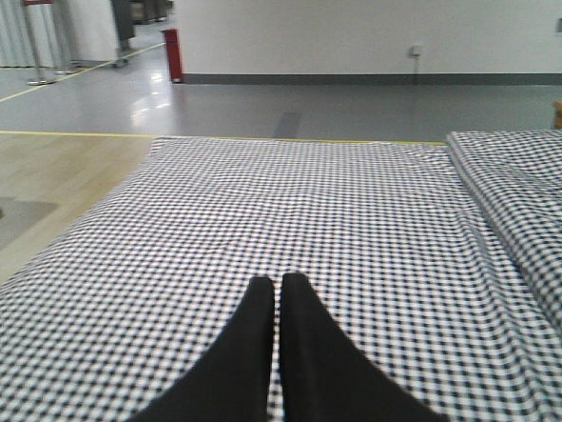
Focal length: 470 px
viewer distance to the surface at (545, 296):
79.2 centimetres
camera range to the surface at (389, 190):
124.5 centimetres
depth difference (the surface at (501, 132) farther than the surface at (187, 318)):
61.1 centimetres
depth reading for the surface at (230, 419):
6.3 centimetres
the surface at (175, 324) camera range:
79.4 centimetres
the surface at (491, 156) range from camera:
130.7 centimetres
